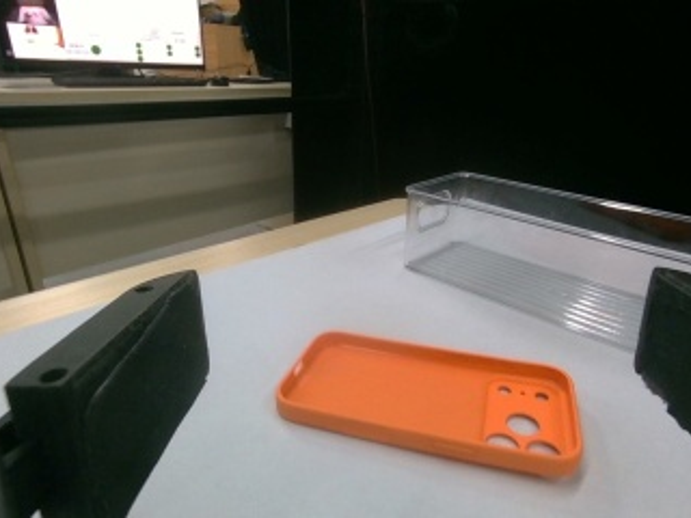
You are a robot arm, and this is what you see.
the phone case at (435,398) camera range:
26 cm.
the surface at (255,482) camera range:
21 cm.
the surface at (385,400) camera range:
25 cm.
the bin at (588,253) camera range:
30 cm.
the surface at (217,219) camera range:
169 cm.
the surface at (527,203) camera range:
41 cm.
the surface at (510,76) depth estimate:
104 cm.
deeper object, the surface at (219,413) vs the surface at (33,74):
The surface at (33,74).
